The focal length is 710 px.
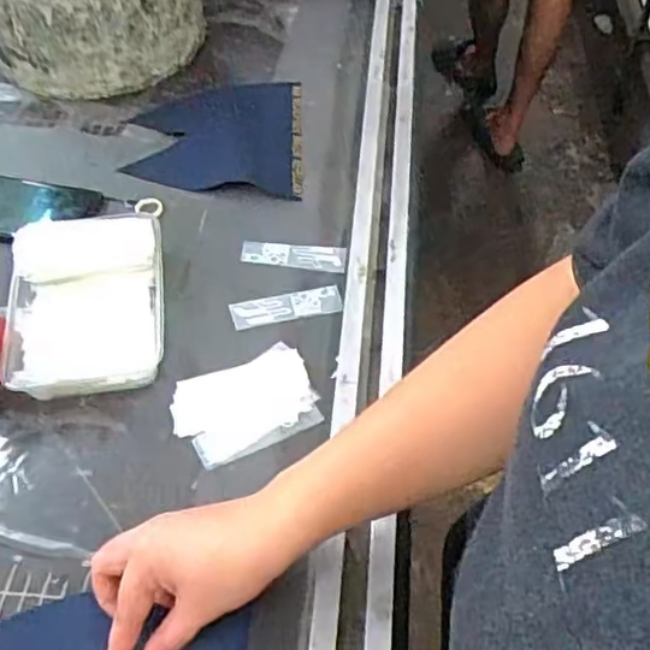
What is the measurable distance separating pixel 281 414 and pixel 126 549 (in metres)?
0.158

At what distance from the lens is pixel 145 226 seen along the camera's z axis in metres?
0.617

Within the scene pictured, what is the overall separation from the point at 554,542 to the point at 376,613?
0.275 m

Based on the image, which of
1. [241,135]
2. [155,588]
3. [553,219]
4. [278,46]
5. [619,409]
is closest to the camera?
[619,409]

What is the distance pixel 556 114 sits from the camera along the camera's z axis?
2067mm

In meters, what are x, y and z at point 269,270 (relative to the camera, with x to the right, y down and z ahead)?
(-0.051, -0.050, 0.642)

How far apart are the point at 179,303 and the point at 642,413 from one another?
487 mm

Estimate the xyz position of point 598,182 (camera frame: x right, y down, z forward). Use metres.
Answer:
(0.775, -0.404, 1.989)

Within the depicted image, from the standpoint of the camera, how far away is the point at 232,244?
2.176ft

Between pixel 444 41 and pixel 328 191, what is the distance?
67.19 inches

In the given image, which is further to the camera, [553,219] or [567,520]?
[553,219]

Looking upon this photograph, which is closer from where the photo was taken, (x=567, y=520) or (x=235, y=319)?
(x=567, y=520)

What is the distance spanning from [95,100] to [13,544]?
0.487 m

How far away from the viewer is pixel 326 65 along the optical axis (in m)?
0.820

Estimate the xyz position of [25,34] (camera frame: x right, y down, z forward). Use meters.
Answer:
(-0.301, -0.293, 0.720)

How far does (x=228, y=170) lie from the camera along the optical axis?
713 millimetres

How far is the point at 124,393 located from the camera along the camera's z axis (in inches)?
21.91

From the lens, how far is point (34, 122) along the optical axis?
0.761 metres

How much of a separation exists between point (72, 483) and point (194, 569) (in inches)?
6.20

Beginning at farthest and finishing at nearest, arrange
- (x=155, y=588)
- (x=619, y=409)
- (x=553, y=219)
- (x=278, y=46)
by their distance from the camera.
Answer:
(x=553, y=219)
(x=278, y=46)
(x=155, y=588)
(x=619, y=409)

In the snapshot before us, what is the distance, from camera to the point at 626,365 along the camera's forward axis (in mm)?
192

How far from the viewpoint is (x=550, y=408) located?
0.693 feet

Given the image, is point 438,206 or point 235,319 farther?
point 438,206
